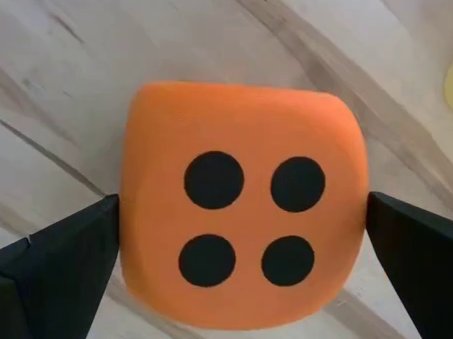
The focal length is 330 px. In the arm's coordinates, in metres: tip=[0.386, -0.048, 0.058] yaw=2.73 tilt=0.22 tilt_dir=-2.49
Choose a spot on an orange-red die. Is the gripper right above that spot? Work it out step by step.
Orange-red die: at (245, 187)
Spot straight below the gripper: (253, 213)
Gap right in the image ≈ -0.005 m
Gap up in the image ≈ 0.011 m
Image right, in the arm's axes = (cos(yaw), sin(yaw)) = (cos(2.73), sin(2.73)) = (-0.916, 0.400)
Image up, in the arm's axes = (-sin(yaw), cos(yaw)) = (-0.400, -0.916)
Move = gap right · image right + gap up · image up = -0.005 · (-0.916, 0.400) + 0.011 · (-0.400, -0.916) = (0.000, -0.012) m
New position = tip + move = (0.386, -0.048) + (0.000, -0.012) = (0.386, -0.060) m
Length of the move = √(0.000² + (-0.012)²) = 0.012 m
Lined up (within 0.02 m)? 0.012 < 0.02, so yes
